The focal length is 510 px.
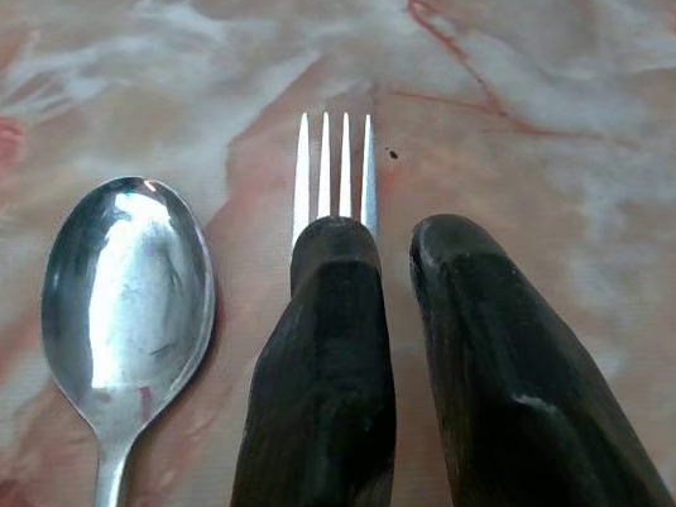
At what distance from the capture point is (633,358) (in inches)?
5.23

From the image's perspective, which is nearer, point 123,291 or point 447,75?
point 123,291

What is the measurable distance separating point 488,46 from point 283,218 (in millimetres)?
107

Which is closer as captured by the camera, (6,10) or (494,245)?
(494,245)

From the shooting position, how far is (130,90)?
169 mm

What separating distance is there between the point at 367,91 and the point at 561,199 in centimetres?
7.2

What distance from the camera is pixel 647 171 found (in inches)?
6.42

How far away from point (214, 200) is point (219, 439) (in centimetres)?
6.7

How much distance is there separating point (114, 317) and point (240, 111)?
85 mm

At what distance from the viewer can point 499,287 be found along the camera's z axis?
74 mm

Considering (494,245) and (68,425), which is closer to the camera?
(494,245)

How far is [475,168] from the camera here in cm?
16.1

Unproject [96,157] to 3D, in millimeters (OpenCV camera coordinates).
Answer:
(-76, -30, 155)

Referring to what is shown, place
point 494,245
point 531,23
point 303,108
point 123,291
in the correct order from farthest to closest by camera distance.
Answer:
point 531,23
point 303,108
point 123,291
point 494,245

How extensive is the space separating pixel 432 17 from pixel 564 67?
52 mm

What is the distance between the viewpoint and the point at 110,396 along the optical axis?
10.8 cm

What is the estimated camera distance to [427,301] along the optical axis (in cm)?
8.4

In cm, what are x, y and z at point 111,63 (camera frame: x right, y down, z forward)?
(-8.1, -6.8, 17.5)

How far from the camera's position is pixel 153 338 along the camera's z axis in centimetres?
11.1

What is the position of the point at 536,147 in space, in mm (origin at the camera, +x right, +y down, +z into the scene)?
(64, -35, 167)

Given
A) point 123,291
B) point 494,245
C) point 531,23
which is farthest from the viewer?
point 531,23

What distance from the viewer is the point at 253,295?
0.13 m

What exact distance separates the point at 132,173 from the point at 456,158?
102mm
